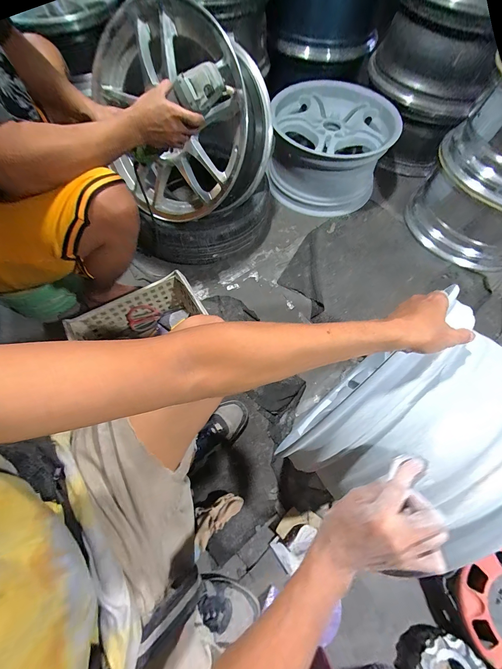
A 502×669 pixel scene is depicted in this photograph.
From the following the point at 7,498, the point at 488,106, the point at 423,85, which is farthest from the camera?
the point at 423,85

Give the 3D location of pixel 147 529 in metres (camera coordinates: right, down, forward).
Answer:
(-0.141, 0.264, 0.367)

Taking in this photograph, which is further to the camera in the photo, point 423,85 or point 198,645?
point 423,85

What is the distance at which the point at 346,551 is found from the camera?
308mm

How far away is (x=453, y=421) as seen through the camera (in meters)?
0.337

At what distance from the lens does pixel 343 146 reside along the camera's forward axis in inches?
36.29

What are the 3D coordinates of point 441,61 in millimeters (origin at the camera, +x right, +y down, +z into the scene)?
(683, -978, 972)

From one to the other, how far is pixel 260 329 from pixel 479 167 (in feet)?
3.448

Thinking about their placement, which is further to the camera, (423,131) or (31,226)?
(423,131)

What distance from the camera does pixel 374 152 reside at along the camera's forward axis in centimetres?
92.9

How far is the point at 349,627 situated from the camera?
565 mm

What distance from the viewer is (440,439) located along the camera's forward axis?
0.331 m

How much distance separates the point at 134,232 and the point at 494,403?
2.062 feet

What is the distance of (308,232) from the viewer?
40.77 inches

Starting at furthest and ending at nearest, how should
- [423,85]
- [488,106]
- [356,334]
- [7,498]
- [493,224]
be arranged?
[423,85] → [493,224] → [488,106] → [356,334] → [7,498]

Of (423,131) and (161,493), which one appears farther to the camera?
(423,131)

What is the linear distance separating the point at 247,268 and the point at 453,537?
83.0cm

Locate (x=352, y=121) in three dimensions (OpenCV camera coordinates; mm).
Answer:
(378, -793, 1007)

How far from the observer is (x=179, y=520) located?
432mm

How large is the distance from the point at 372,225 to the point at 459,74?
1.916ft

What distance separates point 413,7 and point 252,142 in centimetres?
79.6

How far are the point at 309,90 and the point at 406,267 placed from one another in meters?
0.788

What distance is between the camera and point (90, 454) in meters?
0.362
